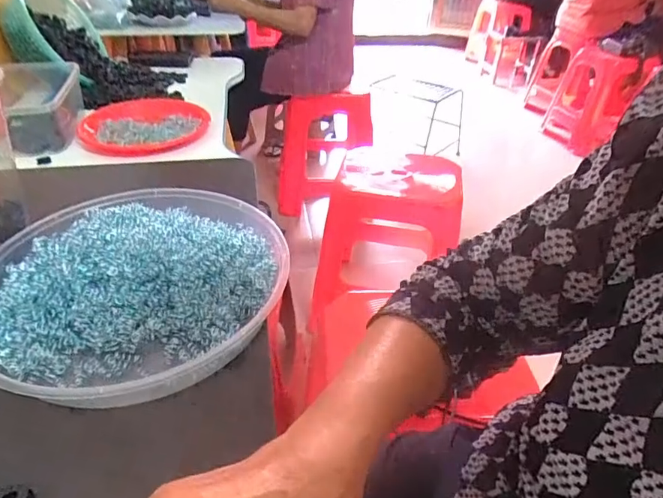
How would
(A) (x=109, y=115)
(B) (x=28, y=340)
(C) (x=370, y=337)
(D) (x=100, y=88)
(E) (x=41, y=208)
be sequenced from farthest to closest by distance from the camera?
1. (D) (x=100, y=88)
2. (A) (x=109, y=115)
3. (E) (x=41, y=208)
4. (B) (x=28, y=340)
5. (C) (x=370, y=337)

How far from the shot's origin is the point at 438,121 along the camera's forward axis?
2.14m

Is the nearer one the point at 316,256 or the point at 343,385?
the point at 343,385

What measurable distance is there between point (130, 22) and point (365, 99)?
0.82 meters

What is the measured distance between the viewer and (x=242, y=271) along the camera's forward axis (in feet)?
1.21

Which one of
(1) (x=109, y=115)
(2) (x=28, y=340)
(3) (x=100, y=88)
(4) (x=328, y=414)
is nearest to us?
(4) (x=328, y=414)

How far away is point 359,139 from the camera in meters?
2.06

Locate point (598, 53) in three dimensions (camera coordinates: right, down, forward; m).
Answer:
(1.396, -1.020, 2.391)

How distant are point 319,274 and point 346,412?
1.25 metres

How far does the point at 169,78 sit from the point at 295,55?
48.9cm

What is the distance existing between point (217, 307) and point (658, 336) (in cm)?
27.6

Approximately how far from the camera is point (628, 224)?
0.22 meters

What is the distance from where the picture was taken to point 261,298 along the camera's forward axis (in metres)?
0.36

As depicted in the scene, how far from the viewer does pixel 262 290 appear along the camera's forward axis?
368mm

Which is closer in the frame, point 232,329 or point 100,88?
point 232,329

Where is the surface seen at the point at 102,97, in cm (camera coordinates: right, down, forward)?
(-51.5, -34.0, 103.0)

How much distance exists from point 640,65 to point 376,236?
1.68 metres

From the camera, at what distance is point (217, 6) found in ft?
5.54

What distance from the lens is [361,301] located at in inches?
30.79

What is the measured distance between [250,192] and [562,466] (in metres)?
0.49

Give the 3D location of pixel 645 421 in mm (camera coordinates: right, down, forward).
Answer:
(129, 71, 189)

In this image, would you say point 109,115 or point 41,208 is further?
point 109,115

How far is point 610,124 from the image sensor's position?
229.3cm
